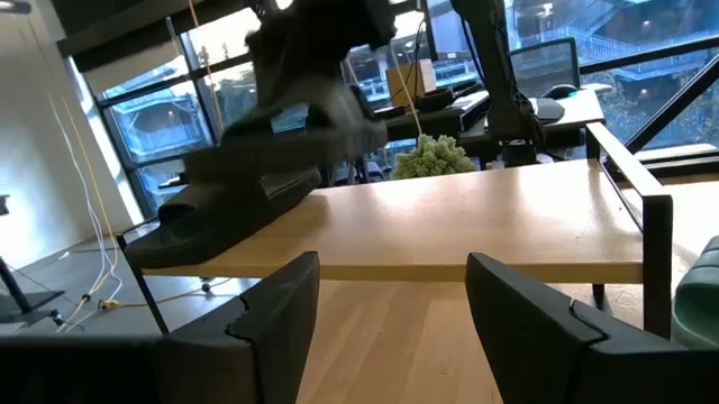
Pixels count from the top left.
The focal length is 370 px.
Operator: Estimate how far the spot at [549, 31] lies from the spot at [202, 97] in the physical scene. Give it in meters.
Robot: About 3.14 m.
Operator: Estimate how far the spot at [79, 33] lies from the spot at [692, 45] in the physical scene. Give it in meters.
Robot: About 5.27 m.
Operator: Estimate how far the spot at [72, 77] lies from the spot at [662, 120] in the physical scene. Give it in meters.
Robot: About 4.90 m.
